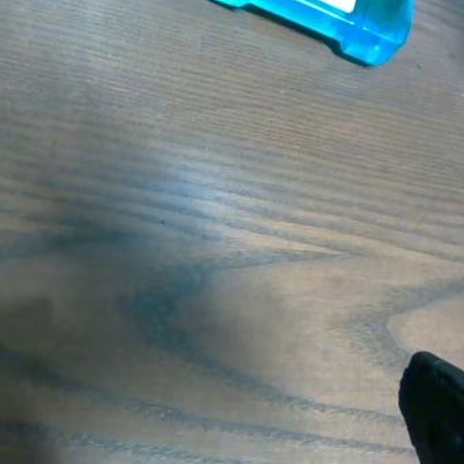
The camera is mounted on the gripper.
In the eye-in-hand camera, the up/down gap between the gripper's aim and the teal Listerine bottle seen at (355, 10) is 3 inches up.
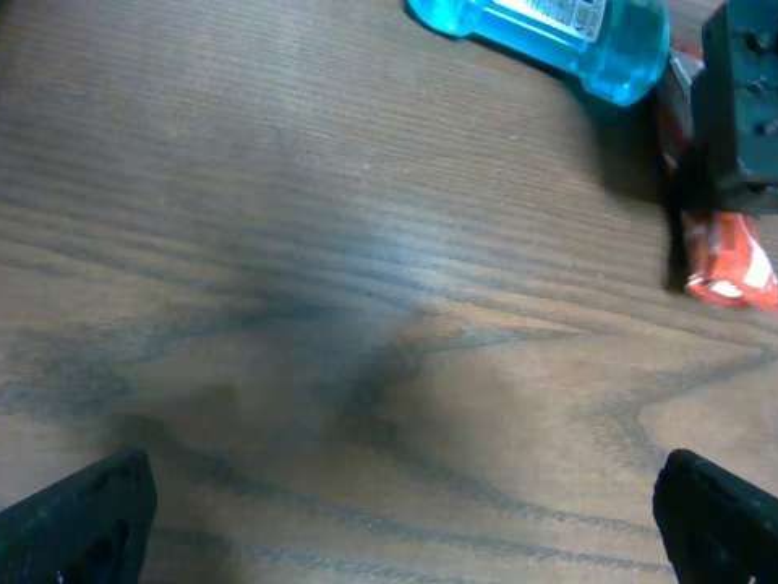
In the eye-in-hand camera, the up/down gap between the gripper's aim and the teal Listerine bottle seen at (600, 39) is 3 inches up.
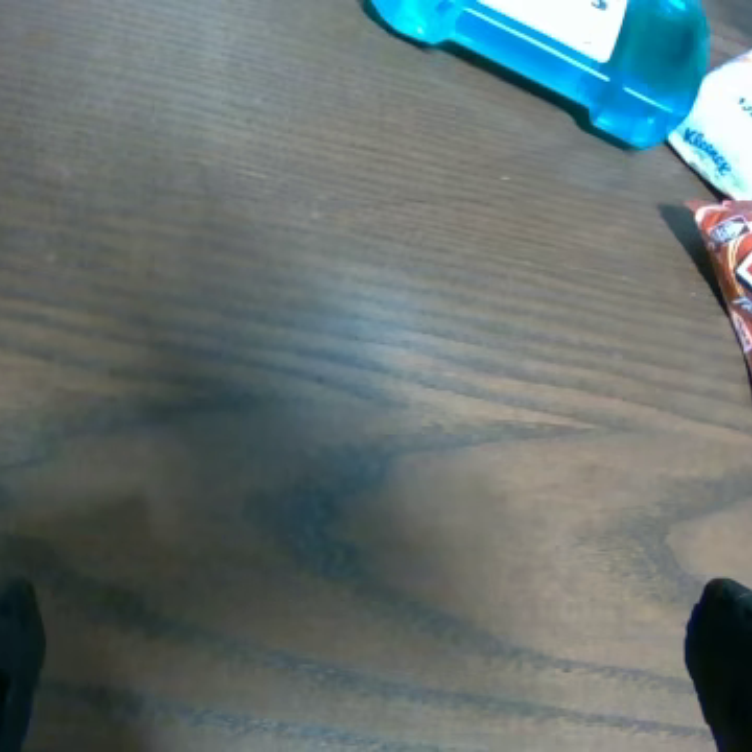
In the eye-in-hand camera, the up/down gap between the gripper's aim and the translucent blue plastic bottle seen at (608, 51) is 3 inches up.
